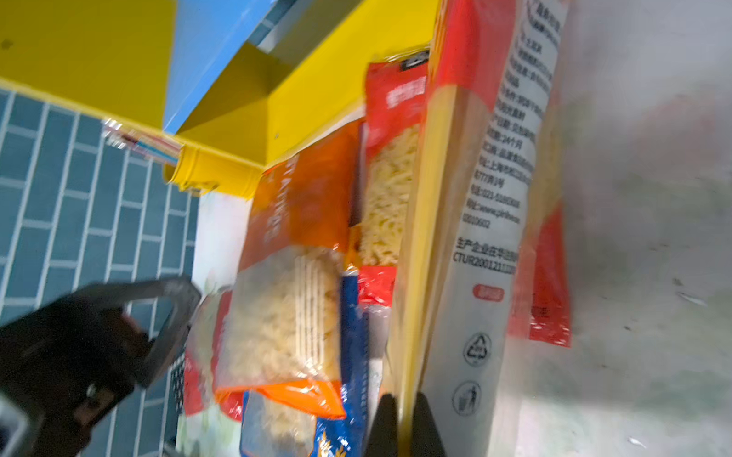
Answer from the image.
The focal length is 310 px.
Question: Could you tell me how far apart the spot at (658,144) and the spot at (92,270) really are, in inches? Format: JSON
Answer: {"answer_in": 33.4}

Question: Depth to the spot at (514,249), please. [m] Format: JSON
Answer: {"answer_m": 0.103}

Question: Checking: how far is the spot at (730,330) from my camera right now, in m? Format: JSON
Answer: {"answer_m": 0.135}

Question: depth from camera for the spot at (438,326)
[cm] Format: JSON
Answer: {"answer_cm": 9.2}

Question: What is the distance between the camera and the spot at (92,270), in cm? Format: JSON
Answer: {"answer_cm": 65.2}

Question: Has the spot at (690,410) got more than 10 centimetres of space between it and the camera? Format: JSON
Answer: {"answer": true}

